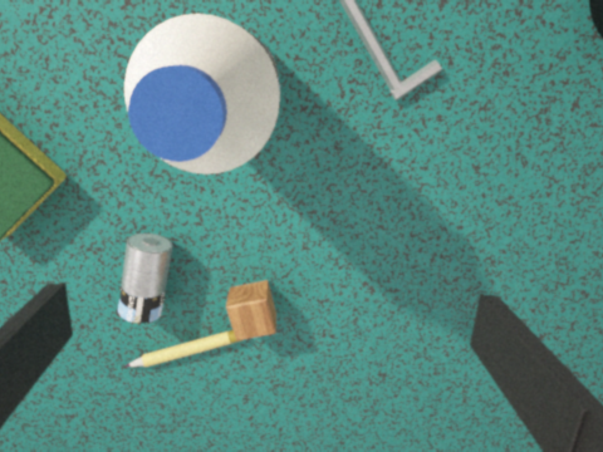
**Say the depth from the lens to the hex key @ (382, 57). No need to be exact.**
About 30 centimeters from the camera.

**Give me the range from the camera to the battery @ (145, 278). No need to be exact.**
That's 32 centimeters.

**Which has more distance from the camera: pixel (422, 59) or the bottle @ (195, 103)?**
Looks like pixel (422, 59).

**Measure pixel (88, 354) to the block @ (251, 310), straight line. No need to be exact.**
Looks like 16 centimeters.

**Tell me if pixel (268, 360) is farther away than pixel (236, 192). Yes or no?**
Yes.

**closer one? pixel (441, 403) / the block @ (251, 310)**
The block @ (251, 310) is nearer the lens.

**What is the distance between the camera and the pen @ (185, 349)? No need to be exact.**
The camera is 37 centimeters from the pen @ (185, 349).

